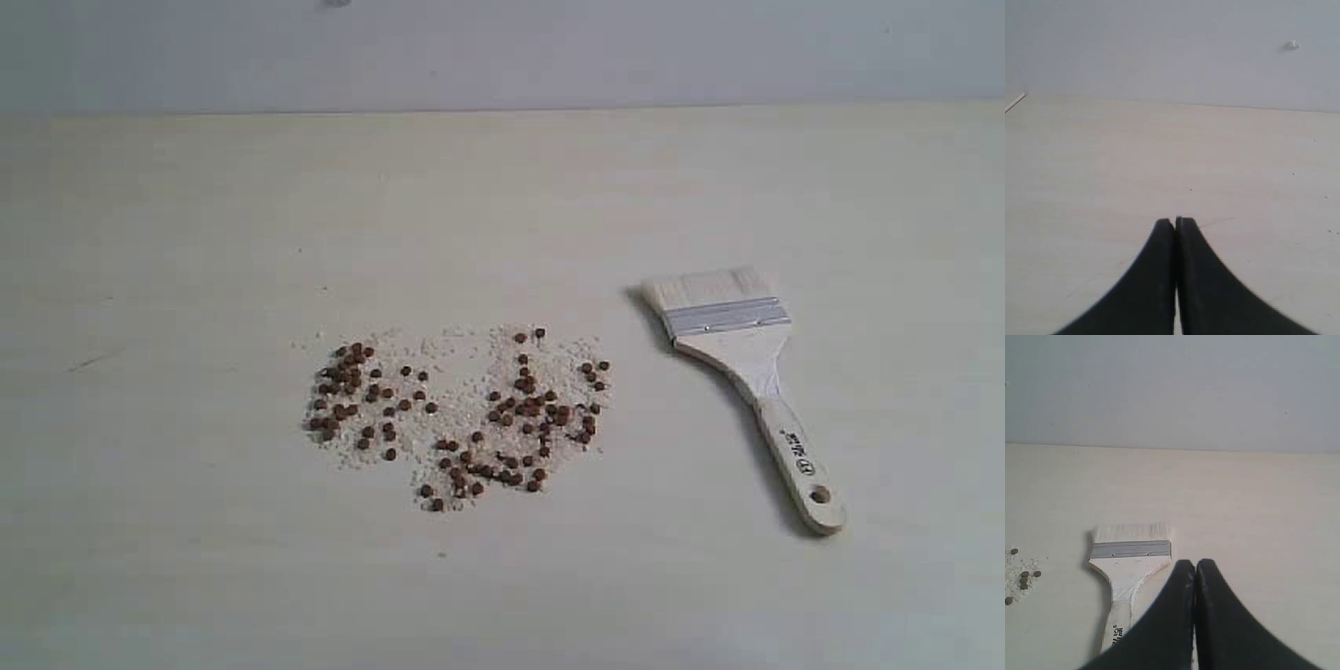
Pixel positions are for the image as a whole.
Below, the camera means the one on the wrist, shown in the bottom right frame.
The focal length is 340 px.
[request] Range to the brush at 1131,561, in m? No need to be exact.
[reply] 0.41m
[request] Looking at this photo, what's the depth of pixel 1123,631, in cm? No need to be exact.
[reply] 32cm
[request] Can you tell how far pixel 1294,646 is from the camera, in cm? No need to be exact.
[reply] 31cm
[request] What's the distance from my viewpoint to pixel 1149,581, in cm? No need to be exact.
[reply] 39cm
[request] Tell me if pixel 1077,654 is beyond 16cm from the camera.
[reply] yes
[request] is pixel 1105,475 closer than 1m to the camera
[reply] yes
